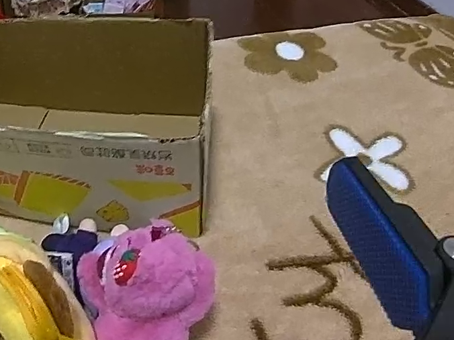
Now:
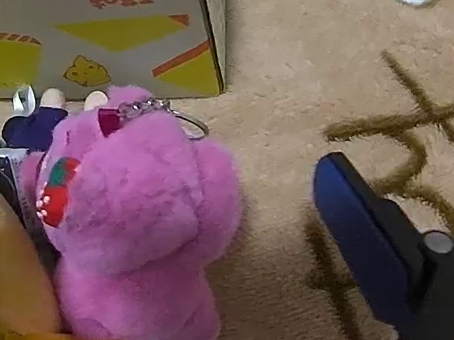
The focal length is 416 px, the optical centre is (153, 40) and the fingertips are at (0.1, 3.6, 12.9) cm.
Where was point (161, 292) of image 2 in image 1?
[166, 336]
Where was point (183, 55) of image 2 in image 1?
[181, 208]
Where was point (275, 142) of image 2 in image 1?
[234, 268]
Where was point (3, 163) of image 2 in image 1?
[56, 259]
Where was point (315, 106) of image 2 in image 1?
[262, 248]
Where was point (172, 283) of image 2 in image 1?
[173, 331]
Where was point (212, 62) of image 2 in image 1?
[199, 214]
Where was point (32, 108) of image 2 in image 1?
[65, 230]
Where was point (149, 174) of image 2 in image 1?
[174, 261]
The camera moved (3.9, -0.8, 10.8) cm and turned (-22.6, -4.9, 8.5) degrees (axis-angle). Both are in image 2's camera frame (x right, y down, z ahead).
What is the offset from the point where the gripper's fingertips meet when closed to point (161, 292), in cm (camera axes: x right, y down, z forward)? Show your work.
Match in image 1: (166, 336)
Lens distortion: too large to triangulate
Estimated depth ~ 11.3 cm
Right of the camera ~ 0.3 cm
Down from the camera ~ 7.9 cm
From the fingertips = (right, down, depth) - fingertips = (0.3, 7.9, 11.3) - (0.1, 3.6, 12.9) = (0.2, 4.3, -1.6) cm
If I closed now, would that point be between the fingertips? no
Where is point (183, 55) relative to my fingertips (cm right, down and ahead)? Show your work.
Match in image 1: (181, 208)
Lens distortion: too large to triangulate
Estimated depth ~ 17.9 cm
Right of the camera = (x - centre x) * depth / focal length = (183 - 153) * 17.9 / 416 = 1.3 cm
Down from the camera = (y - centre y) * depth / focal length = (55 - 40) * 17.9 / 416 = 0.6 cm
From the fingertips = (right, down, depth) - fingertips = (1.3, 0.6, 17.9) - (0.1, 3.6, 12.9) = (1.2, -3.0, 5.0) cm
If I closed now, would that point be between the fingertips? no
